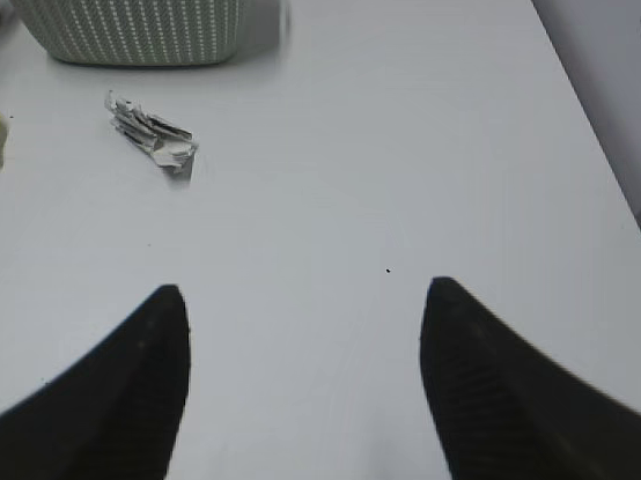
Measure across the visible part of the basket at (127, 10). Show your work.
Real size ≈ 18.2 cm
Edges: (15, 9), (245, 9)
Size in pixels = 245 - 15 = 230 px
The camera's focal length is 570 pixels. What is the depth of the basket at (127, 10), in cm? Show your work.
Depth = focal length · real size / size in pixels = 570 · 18.2 / 230 = 45.1 cm
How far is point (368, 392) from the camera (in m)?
0.33
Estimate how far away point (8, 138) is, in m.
0.45
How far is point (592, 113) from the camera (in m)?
0.49
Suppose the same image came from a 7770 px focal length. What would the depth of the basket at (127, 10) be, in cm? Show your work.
Depth = focal length · real size / size in pixels = 7770 · 18.2 / 230 = 614.8 cm
